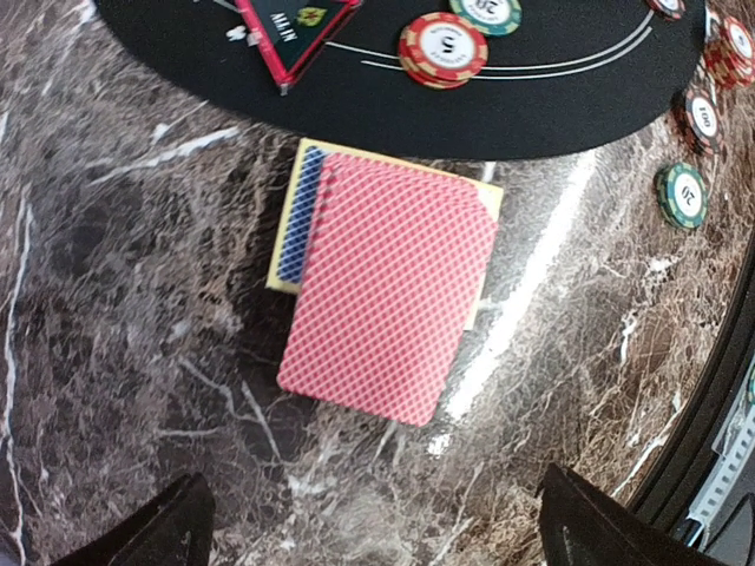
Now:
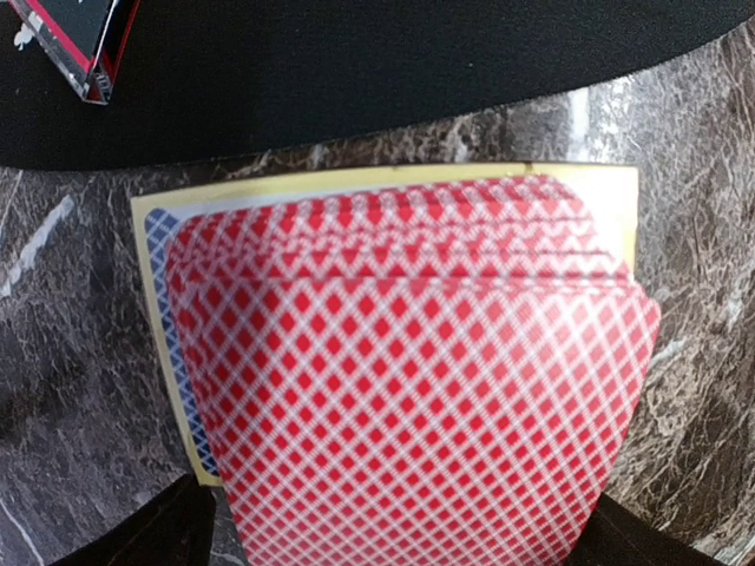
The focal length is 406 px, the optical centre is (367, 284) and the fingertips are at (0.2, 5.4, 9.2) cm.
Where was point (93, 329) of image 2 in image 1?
[216, 201]
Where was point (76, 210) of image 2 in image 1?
[237, 136]
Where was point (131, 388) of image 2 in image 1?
[223, 241]
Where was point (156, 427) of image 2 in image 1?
[227, 270]
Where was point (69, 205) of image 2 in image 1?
[233, 132]
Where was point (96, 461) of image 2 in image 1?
[157, 292]
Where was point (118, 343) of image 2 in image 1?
[230, 213]
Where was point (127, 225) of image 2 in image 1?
[270, 154]
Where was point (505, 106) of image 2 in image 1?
[456, 160]
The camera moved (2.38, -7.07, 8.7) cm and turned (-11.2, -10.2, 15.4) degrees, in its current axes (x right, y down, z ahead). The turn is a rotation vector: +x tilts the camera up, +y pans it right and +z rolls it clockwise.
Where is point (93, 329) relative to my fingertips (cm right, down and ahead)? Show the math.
Same point in image 1: (216, 201)
Lens distortion: too large to triangulate
Depth by eye ≈ 9.4 cm
Right of the camera ≈ -7.6 cm
Down from the camera ≈ 1.2 cm
From the fingertips = (right, down, depth) - fingertips = (-7.6, 1.2, 9.4) - (0.2, 5.4, 9.2) = (-7.8, -4.2, 0.2) cm
Between the fingers? no
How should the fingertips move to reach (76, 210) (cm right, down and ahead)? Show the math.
Same point in image 1: (237, 136)
Lens distortion: too large to triangulate
Depth by eye ≈ 8.5 cm
Right of the camera ≈ -7.6 cm
Down from the camera ≈ -1.9 cm
From the fingertips = (right, down, depth) - fingertips = (-7.6, -1.9, 8.5) - (0.2, 5.4, 9.2) = (-7.8, -7.3, -0.7) cm
Between the fingers? no
